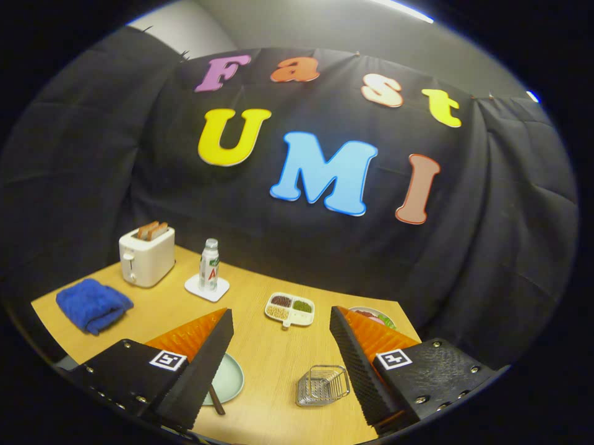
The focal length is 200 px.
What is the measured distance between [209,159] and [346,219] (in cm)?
59.9

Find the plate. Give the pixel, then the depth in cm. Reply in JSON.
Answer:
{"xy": [228, 377], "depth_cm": 26.5}

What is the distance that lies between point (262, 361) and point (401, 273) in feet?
1.993

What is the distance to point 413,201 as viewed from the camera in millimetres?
647

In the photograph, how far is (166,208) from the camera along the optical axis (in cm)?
81.0

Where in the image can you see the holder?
[322,386]

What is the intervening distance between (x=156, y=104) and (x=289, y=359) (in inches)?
55.99

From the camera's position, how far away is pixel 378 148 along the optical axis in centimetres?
64.0

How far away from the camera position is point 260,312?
1.818 ft

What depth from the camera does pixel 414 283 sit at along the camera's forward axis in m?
0.686

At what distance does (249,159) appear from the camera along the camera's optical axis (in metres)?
0.717

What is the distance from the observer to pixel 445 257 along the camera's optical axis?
2.107ft

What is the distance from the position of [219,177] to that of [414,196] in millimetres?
743

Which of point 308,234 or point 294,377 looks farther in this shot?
point 308,234

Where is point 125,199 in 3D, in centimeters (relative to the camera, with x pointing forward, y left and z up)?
(79.8, 91.7, 15.8)

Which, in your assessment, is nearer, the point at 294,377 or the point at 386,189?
the point at 294,377

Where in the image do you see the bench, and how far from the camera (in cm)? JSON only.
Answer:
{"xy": [268, 358], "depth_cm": 36.0}

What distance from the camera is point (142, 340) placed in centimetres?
28.1

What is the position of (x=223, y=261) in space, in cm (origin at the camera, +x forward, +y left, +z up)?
(81.1, 31.4, -18.8)
